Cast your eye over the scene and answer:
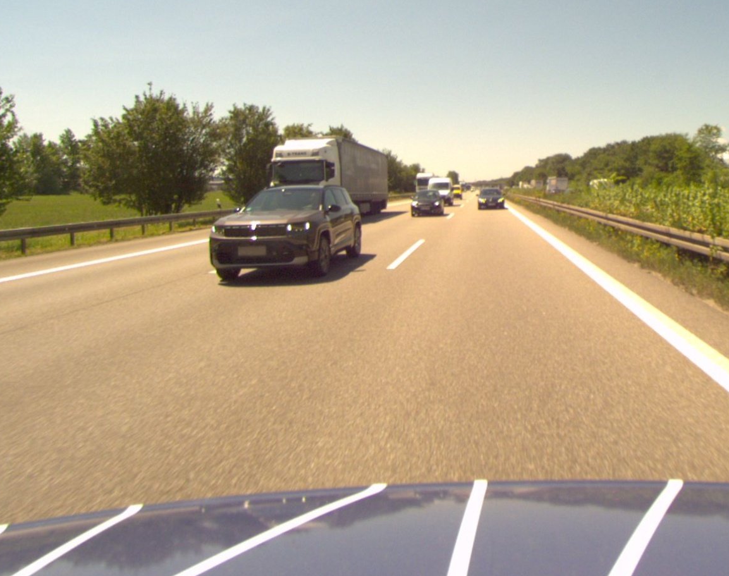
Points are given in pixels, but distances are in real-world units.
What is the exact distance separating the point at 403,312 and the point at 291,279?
12.7 feet

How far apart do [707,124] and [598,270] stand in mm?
65482

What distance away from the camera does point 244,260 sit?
10.2m

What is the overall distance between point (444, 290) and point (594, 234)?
8.18m

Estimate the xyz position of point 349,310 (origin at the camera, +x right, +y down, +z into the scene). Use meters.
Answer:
(-0.12, 0.27, 8.27)

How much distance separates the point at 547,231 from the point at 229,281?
11599 millimetres

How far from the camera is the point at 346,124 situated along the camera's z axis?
75.0 meters

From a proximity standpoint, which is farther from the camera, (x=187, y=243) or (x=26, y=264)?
(x=187, y=243)

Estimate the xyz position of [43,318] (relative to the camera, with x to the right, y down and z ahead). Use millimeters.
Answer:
(-4287, 317, 9286)

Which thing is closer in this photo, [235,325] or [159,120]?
[235,325]

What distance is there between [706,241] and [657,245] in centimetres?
232

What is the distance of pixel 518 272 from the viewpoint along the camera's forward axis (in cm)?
1056

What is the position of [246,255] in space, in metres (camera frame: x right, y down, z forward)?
(-1.82, -0.59, 10.10)

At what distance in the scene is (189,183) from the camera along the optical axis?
34.8m

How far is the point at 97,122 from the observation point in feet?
101

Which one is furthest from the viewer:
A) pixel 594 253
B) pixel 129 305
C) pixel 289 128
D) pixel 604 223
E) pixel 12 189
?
pixel 289 128

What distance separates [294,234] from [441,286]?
2632mm

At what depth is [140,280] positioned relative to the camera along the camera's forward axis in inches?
497

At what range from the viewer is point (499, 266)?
1152 cm

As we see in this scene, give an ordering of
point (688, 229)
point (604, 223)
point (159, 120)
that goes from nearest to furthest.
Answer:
point (688, 229), point (604, 223), point (159, 120)

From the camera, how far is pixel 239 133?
1704 inches

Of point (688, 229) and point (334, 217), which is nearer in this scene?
point (688, 229)

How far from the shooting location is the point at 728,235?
796 centimetres
